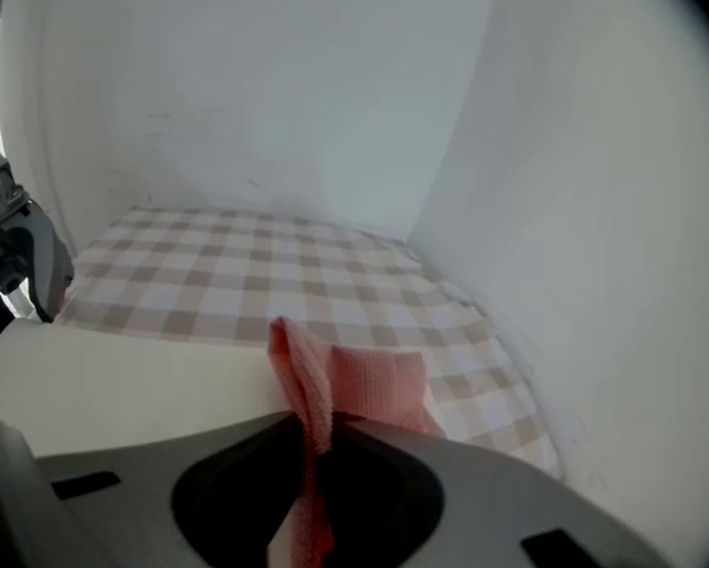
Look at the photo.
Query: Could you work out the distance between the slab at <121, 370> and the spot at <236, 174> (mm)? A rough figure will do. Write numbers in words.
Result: four hundred twenty-seven millimetres
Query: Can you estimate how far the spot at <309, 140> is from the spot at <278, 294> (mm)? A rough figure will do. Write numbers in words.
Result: three hundred thirty-one millimetres
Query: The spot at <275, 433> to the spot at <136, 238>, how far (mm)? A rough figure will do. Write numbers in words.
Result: three hundred eighty-two millimetres
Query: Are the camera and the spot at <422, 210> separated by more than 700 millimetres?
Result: no
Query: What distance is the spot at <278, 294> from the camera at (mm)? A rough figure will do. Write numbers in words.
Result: two hundred fifty-three millimetres
